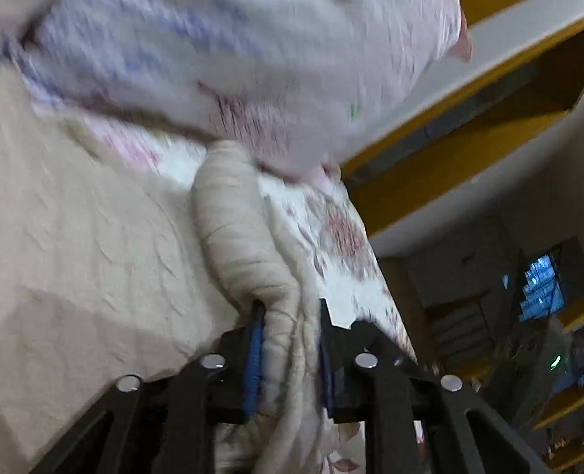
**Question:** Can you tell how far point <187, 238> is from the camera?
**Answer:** It's 5.8 in away.

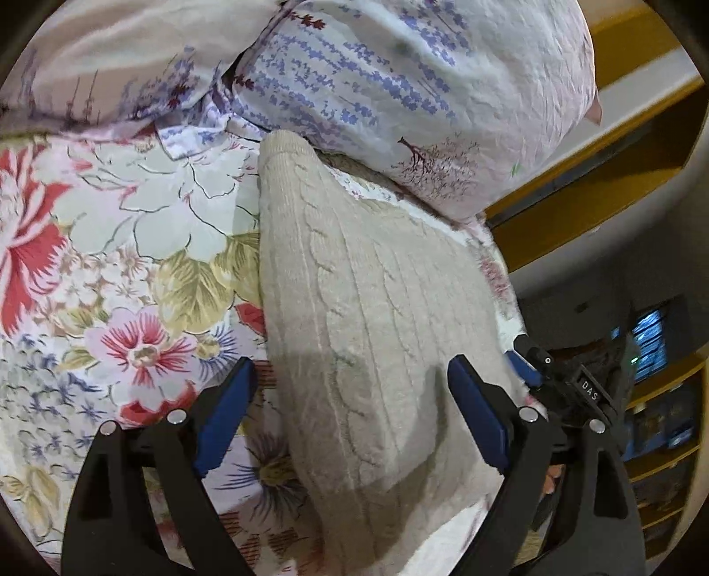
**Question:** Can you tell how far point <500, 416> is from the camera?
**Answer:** It's 2.8 in away.

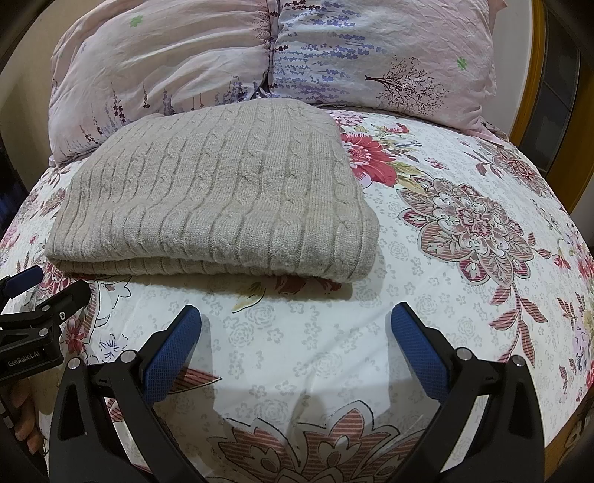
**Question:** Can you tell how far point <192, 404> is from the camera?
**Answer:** It's 3.2 in away.

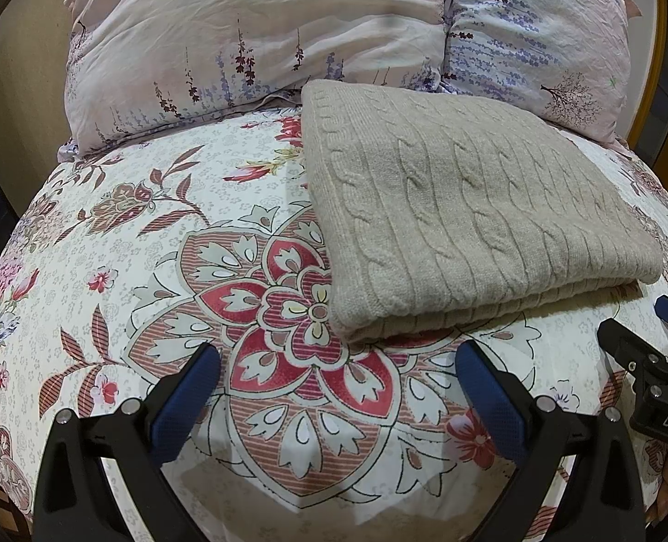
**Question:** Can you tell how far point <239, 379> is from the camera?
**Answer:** It's 4.1 in away.

